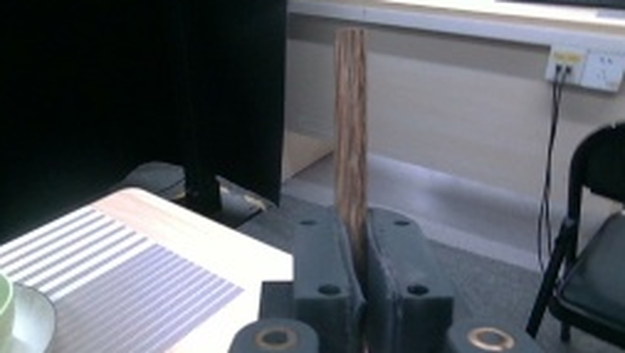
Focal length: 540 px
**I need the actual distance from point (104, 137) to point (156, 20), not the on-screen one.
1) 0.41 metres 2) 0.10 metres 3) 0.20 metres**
1)

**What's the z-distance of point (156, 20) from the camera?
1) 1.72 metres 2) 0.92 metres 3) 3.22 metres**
1)

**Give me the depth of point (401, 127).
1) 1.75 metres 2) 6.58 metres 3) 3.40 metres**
1)

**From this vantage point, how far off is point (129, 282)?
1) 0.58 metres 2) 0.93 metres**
1)

